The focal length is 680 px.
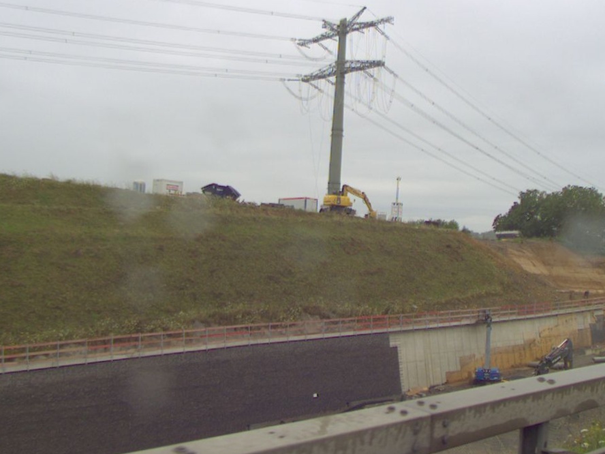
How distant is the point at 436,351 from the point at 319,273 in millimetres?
12834

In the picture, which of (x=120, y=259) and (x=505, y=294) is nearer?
(x=120, y=259)

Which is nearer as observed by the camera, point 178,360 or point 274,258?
point 178,360

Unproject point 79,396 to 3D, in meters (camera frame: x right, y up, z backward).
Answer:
(-13.25, -9.66, -39.40)

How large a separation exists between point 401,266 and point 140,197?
28.4m

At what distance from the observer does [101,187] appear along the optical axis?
212 feet

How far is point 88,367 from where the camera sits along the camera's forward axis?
4007 centimetres

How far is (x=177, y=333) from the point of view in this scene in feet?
155

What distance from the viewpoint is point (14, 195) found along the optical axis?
2265 inches

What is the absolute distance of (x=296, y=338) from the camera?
167ft

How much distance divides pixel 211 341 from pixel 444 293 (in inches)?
1340

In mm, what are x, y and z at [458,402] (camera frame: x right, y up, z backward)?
(12728, -13719, -54693)

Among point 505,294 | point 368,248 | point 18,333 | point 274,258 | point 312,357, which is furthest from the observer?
point 505,294

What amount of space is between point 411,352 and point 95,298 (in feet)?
92.0

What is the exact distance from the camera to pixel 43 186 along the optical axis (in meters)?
60.4

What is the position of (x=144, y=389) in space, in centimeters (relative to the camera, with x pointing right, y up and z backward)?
(-999, -991, -4217)

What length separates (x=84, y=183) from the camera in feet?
209

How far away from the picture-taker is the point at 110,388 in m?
40.7

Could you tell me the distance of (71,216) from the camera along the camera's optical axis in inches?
2164

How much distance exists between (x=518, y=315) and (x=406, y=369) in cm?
1917

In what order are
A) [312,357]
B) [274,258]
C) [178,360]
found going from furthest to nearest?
[274,258] → [312,357] → [178,360]

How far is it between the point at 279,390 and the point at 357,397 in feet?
26.8

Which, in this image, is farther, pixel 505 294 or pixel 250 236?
pixel 505 294
